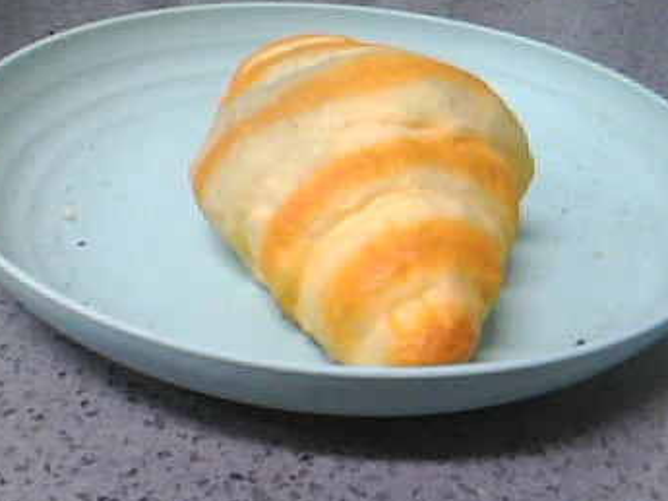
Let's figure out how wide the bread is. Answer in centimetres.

My estimate is 7.7 cm.

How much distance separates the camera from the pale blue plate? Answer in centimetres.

Roughly 27.2 cm.

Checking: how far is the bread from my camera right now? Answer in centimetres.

Roughly 20.2 cm from the viewpoint.

